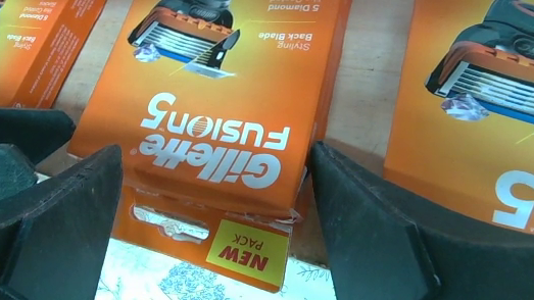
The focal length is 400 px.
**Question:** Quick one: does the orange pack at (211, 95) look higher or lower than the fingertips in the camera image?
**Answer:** higher

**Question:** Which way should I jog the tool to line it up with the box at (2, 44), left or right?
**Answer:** left

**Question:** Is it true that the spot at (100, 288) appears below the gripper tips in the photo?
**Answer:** yes

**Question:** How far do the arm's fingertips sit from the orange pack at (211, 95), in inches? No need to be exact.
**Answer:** 1 inch

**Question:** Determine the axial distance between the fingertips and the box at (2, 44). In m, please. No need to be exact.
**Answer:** 0.08 meters

